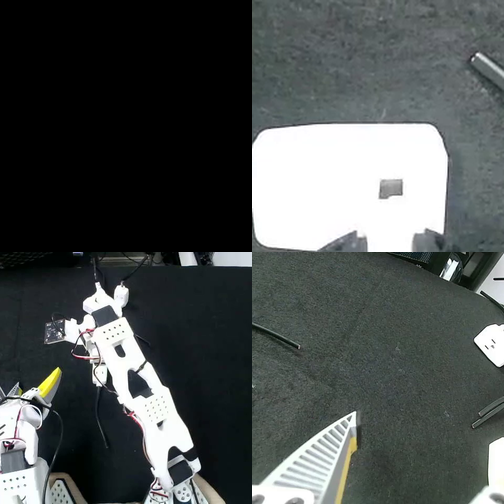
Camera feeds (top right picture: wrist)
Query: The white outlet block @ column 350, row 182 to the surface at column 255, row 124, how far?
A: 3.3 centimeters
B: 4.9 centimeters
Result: A
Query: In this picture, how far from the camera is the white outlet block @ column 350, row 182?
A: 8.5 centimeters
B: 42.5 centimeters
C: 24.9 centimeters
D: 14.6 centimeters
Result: D
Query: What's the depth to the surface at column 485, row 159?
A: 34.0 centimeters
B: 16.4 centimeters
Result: B
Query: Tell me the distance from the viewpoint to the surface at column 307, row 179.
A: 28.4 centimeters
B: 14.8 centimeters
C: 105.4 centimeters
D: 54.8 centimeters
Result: B
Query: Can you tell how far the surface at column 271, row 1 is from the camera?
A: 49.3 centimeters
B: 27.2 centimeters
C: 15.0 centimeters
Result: C
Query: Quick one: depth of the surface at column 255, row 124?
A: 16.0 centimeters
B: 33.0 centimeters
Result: A
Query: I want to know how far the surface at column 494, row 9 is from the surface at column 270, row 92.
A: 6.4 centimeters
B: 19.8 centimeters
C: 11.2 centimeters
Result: A
